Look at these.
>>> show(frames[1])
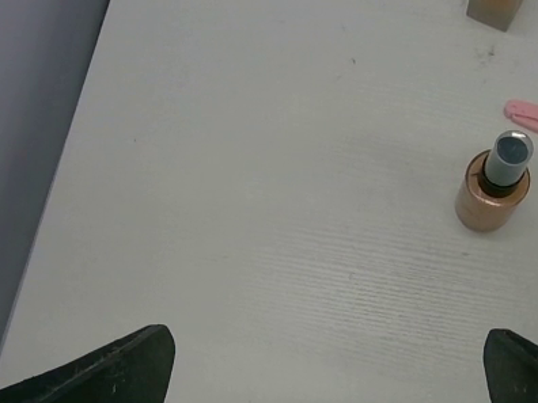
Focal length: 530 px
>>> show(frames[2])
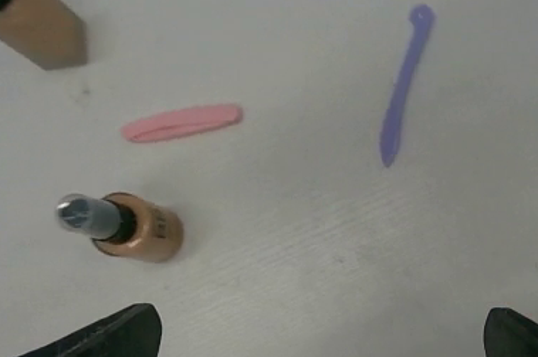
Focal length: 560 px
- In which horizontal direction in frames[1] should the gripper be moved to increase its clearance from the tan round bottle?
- Left.
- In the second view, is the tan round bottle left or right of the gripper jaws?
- Left.
